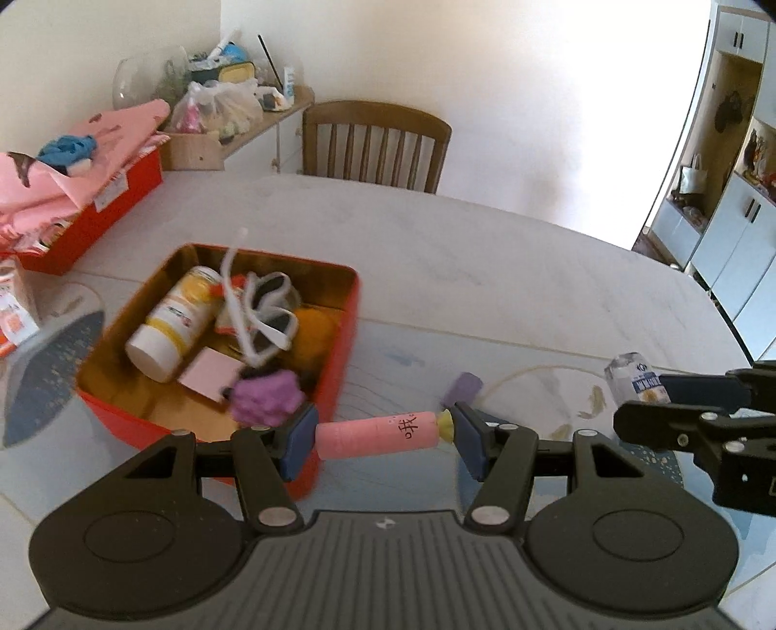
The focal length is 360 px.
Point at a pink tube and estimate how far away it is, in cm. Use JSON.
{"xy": [408, 432], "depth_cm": 14.2}
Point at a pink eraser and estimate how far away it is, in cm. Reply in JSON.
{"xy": [214, 370], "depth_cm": 26.5}
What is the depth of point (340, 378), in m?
0.283
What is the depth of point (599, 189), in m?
1.081
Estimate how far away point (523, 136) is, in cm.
100.9
